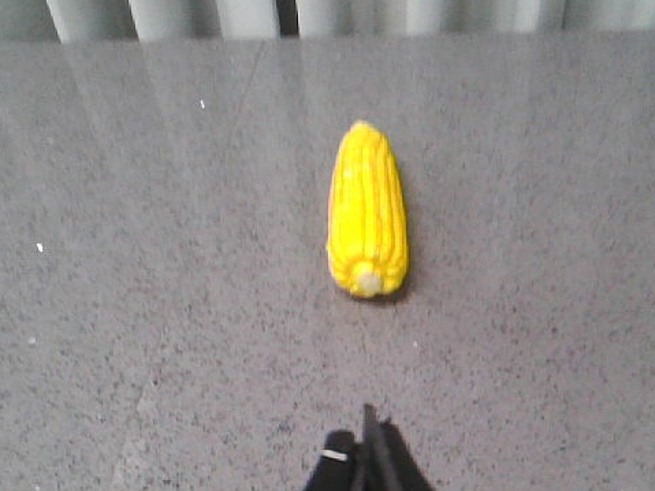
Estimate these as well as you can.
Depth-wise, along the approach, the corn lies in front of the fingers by 28.2 cm.
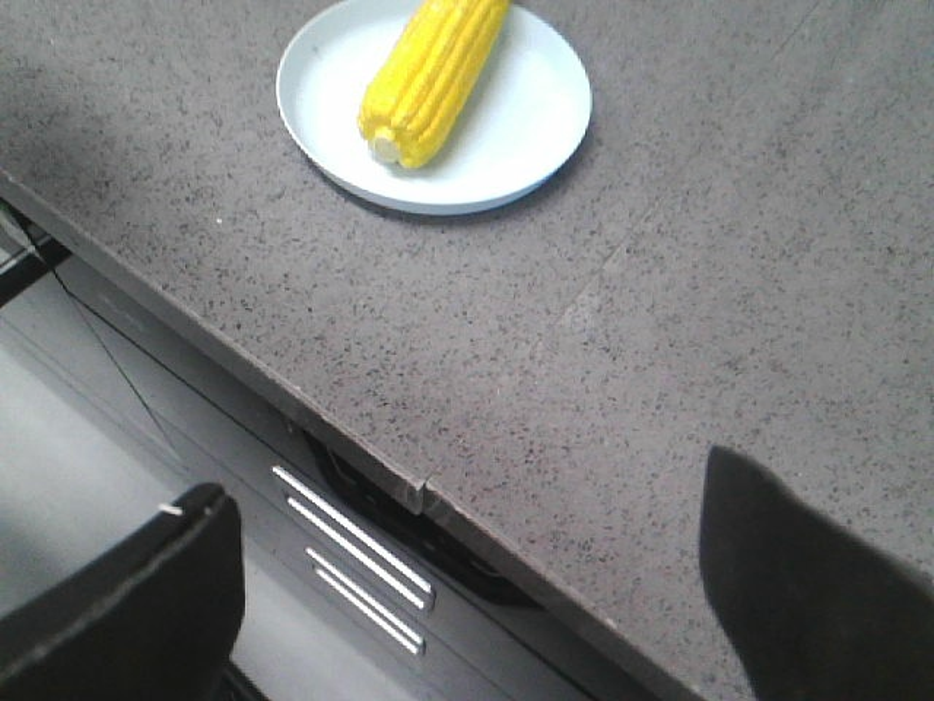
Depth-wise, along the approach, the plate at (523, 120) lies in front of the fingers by 35.9 cm.
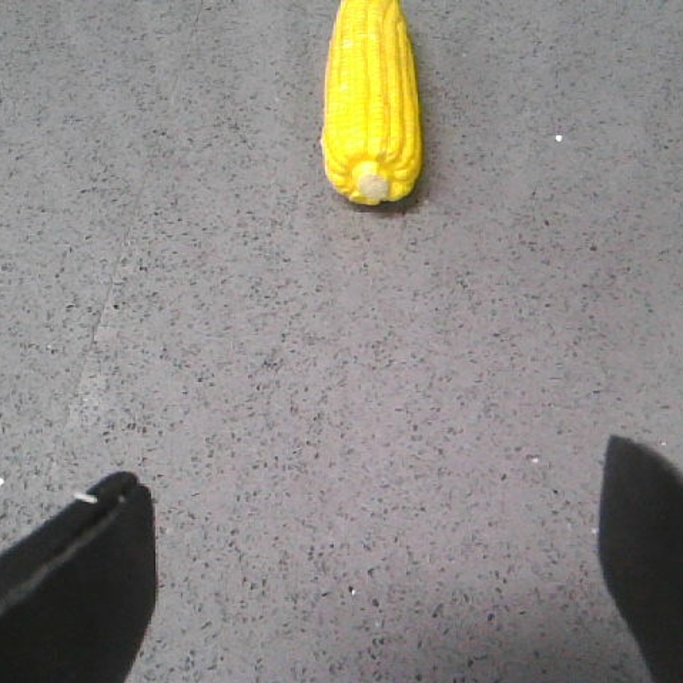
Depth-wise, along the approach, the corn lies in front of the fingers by 24.9 cm.
